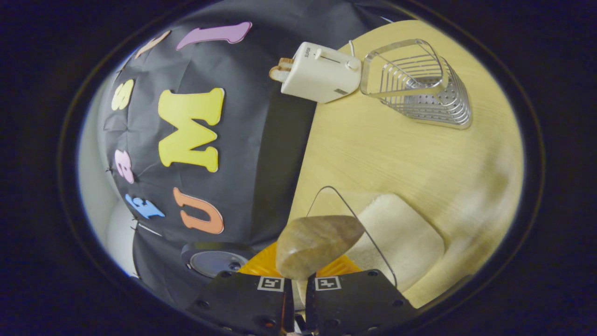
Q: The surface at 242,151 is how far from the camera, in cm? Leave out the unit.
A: 51.8
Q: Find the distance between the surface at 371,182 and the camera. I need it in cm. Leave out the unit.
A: 28.1
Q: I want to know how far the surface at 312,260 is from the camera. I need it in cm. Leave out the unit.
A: 7.4
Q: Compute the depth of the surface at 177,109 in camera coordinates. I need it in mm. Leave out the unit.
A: 358
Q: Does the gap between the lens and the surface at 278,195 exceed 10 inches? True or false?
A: True
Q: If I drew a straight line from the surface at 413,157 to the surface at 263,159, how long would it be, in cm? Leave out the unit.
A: 47.9
